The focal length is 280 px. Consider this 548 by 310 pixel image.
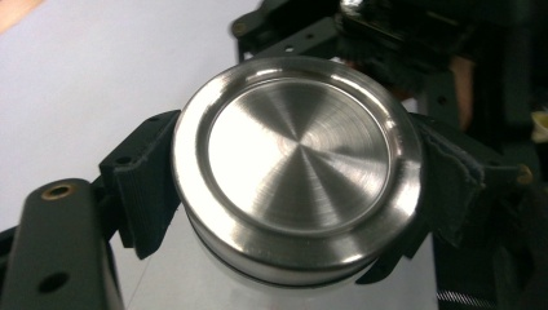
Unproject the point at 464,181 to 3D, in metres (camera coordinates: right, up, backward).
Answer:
(0.051, -0.007, -0.074)

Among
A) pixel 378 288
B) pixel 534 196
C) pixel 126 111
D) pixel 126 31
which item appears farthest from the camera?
pixel 126 31

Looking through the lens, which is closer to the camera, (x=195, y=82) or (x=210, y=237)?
(x=210, y=237)

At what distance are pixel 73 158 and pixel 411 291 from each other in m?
0.292

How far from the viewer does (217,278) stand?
7.52 inches

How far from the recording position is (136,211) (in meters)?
0.074

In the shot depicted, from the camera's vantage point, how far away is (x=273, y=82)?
9.4 cm

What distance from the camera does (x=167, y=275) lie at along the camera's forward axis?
0.630 ft

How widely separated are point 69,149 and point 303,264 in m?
0.267

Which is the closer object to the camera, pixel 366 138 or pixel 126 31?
pixel 366 138

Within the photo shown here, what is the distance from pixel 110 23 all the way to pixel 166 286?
1.130 ft

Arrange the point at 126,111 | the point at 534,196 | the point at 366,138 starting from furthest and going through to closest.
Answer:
the point at 126,111 → the point at 366,138 → the point at 534,196

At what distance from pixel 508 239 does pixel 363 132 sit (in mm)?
44

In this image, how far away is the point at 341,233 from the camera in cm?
7.1

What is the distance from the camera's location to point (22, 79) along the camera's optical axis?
0.303 meters

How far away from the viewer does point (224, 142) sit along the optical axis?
0.083 m

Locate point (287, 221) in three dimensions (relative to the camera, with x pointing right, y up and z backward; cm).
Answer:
(0.4, -1.7, -7.2)

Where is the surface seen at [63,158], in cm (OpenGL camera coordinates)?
(-18.5, -0.3, -24.5)

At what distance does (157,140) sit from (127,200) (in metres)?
0.020

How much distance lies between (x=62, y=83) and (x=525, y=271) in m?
0.383

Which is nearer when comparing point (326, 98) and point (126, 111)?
point (326, 98)

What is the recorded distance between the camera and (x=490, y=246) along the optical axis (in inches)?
2.89

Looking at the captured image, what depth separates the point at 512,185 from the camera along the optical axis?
2.72 inches
